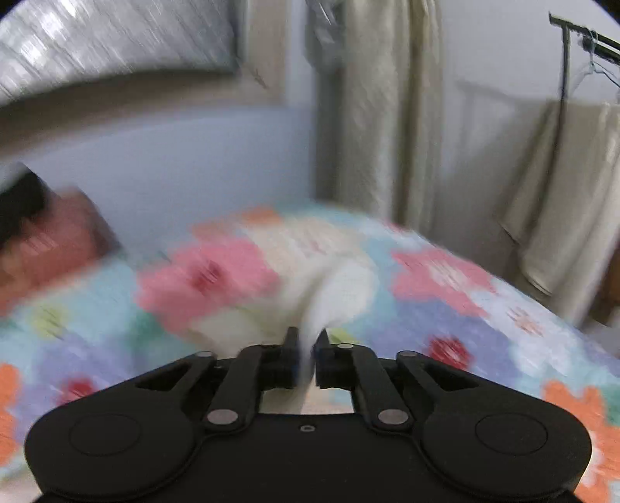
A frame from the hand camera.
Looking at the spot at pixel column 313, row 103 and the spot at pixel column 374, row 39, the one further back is the spot at pixel column 313, row 103.
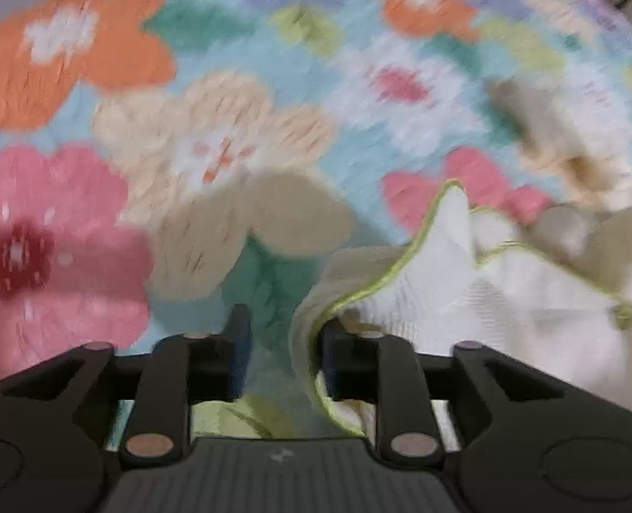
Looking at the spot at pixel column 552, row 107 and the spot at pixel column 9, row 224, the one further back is the spot at pixel column 552, row 107.
